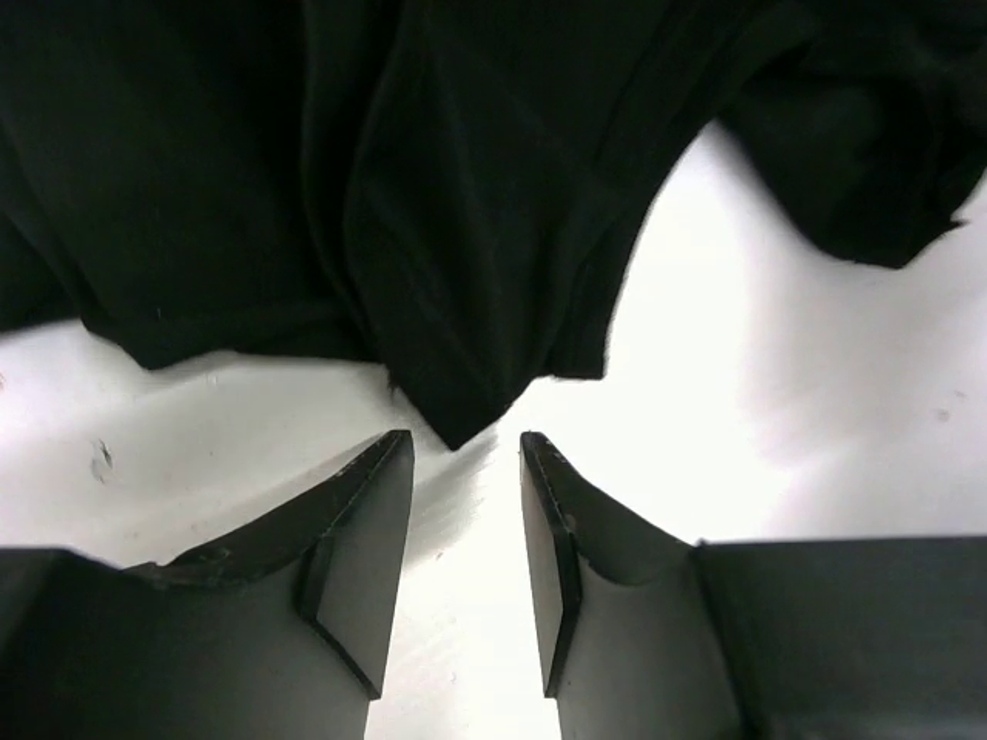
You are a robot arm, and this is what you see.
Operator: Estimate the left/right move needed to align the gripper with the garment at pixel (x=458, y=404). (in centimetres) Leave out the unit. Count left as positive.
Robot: 0.1
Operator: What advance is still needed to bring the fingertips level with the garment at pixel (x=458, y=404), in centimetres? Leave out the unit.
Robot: 0.7
